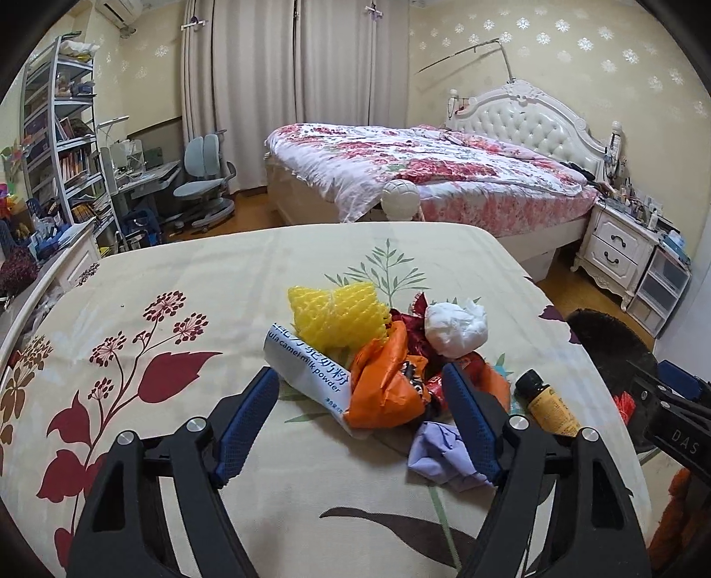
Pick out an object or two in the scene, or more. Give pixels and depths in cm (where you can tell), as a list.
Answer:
- yellow foam net (338,316)
- purple paper wad (438,454): 13.0 cm
- floral-cloth table (178,289): 27.6 cm
- orange wrapper (382,383): 13.9 cm
- brown bottle (549,405): 14.4 cm
- white milk-powder sachet (307,369): 16.3 cm

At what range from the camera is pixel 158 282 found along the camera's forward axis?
0.949ft

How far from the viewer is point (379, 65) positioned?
2.225 m

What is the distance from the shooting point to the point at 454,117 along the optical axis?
2.352 m

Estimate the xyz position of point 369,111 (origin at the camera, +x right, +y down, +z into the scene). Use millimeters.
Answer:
(131, -2112, 2554)

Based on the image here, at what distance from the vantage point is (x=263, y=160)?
241.5 centimetres

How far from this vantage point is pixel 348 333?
0.611 ft

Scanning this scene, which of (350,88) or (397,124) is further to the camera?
(397,124)

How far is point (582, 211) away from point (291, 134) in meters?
1.885

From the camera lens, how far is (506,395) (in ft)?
0.476

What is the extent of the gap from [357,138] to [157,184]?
144.4cm

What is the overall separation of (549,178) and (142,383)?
1635 millimetres

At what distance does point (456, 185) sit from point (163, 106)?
2791 mm

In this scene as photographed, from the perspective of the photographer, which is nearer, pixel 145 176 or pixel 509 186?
pixel 509 186

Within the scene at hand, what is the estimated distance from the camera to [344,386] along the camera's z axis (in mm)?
164

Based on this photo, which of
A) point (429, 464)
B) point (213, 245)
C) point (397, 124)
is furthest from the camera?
point (397, 124)

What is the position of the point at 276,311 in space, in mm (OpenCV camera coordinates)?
(-76, 11, 247)

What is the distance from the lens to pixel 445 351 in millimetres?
170
